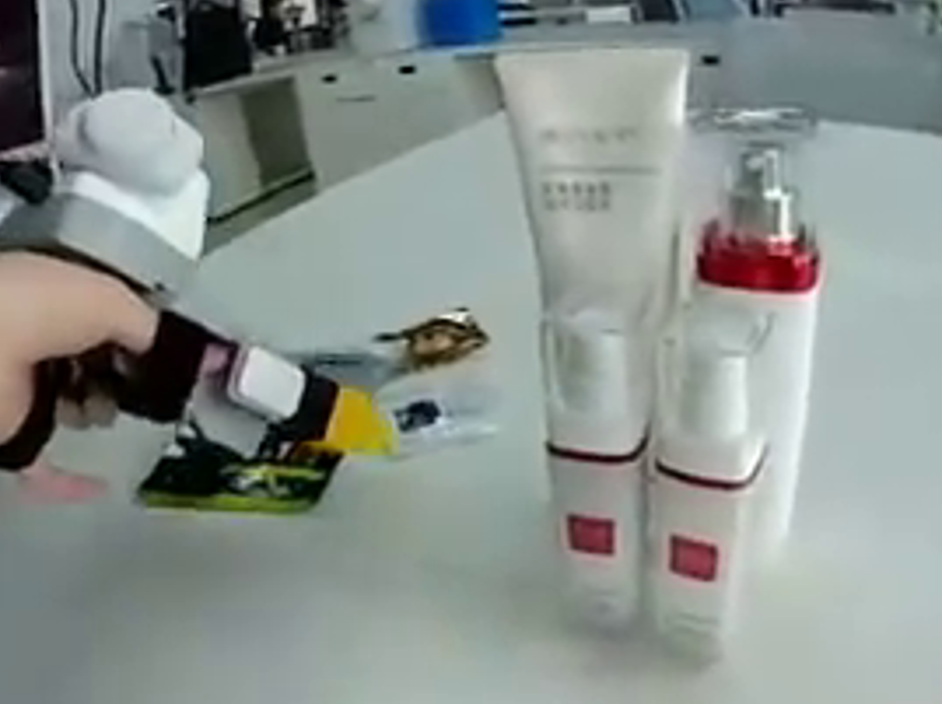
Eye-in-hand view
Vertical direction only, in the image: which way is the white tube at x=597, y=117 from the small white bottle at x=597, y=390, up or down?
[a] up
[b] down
[a] up
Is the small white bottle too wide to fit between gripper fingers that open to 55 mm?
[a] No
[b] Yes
[a] No
